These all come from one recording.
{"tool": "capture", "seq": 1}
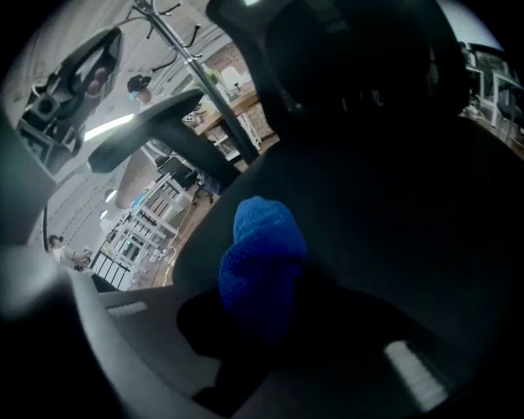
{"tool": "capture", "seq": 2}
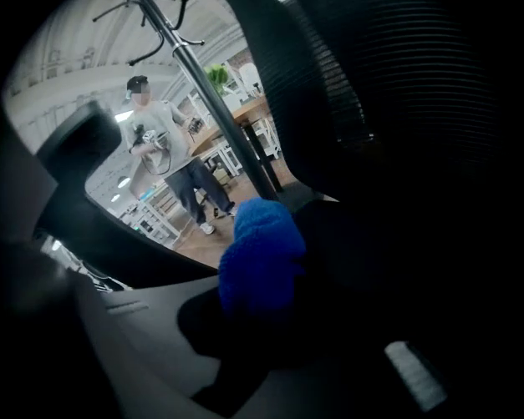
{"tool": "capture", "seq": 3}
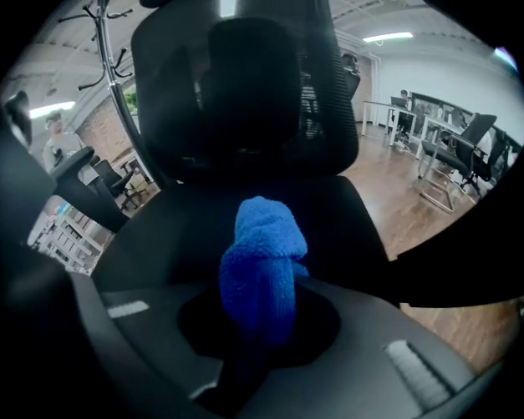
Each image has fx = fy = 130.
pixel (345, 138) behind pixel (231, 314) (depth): 112mm
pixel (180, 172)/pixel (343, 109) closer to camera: Pixel (343, 109)
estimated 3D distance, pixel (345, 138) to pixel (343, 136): 6mm
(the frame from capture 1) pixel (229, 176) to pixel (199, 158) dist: 78mm
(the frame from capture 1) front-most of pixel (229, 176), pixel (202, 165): Pixel (202, 165)
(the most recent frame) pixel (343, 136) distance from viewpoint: 174mm
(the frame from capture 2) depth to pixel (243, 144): 320mm
